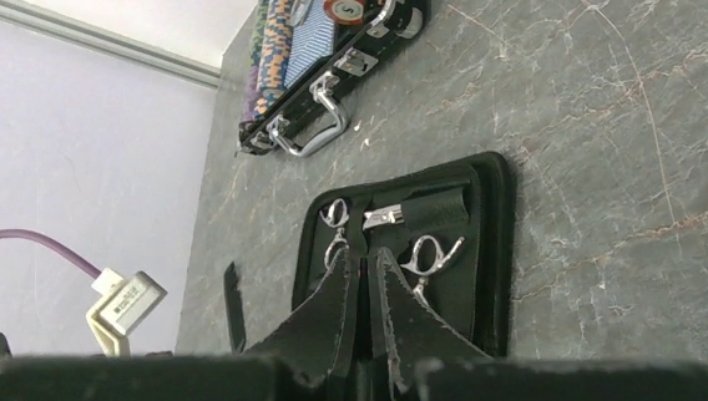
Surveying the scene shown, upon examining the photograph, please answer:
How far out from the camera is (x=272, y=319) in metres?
0.50

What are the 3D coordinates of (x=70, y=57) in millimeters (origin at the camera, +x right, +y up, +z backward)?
(-468, 236, -899)

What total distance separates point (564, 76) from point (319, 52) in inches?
10.25

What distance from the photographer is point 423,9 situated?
37.2 centimetres

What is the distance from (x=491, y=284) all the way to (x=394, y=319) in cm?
16.9

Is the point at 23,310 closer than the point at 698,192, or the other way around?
the point at 698,192

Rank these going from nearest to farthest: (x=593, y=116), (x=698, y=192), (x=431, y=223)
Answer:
(x=698, y=192) < (x=593, y=116) < (x=431, y=223)

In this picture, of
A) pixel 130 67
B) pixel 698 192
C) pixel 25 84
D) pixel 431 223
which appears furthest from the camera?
pixel 130 67

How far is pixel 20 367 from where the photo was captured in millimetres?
35

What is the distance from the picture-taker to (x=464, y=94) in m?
0.32

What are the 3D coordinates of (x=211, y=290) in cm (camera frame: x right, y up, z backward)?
(-18.0, -11.5, -68.8)

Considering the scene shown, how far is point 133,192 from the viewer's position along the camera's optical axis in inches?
35.36

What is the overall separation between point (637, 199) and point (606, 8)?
9.4 cm

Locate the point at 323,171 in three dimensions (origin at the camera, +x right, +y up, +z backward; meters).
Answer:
(-0.026, 0.026, -0.474)

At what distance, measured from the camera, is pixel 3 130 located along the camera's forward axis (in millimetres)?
824

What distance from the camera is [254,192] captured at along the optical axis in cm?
62.4

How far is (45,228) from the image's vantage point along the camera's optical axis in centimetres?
82.0

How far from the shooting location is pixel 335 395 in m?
0.05

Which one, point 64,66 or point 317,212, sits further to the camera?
point 64,66

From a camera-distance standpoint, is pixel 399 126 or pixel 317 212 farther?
pixel 317 212

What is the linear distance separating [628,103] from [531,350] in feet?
0.37

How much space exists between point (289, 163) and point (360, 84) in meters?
0.14

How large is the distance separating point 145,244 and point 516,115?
75.2cm
